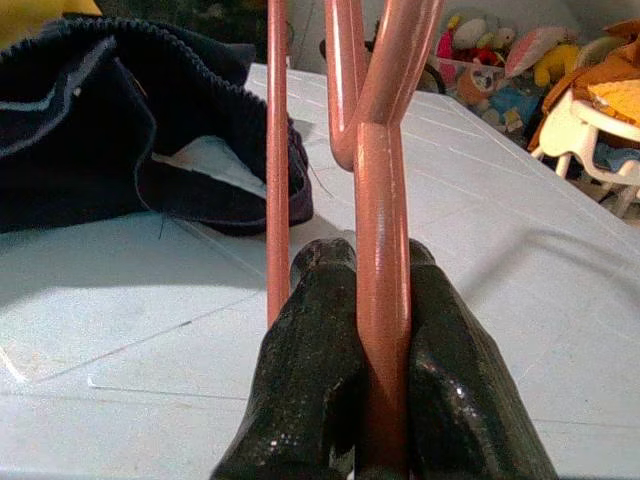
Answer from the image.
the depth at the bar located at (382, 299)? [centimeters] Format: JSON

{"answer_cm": 6.2}

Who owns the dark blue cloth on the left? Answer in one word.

Unknown

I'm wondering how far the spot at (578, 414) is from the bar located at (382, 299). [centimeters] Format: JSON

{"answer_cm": 15.6}

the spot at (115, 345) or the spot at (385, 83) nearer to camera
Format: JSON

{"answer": "spot at (385, 83)"}

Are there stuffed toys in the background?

Yes, there is a pile of colorful stuffed toys at the upper right.

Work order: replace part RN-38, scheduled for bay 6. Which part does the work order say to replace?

The work order says to replace part RN-38.

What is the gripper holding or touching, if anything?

It has a shiny reddish-brown rod between its black fingers.

